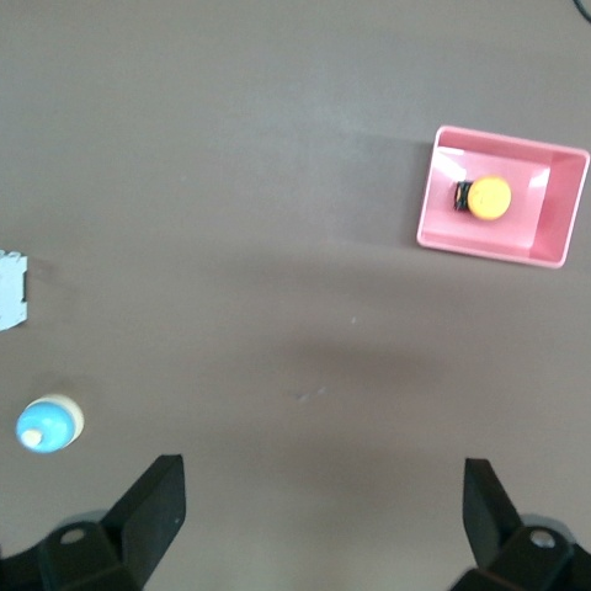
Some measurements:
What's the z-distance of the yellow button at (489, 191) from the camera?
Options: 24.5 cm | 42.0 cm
42.0 cm
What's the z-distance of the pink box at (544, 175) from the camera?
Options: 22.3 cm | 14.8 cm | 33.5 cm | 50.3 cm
50.3 cm
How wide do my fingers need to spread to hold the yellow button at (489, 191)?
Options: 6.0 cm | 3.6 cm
3.6 cm
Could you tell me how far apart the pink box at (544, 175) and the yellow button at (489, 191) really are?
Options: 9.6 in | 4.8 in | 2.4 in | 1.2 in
4.8 in
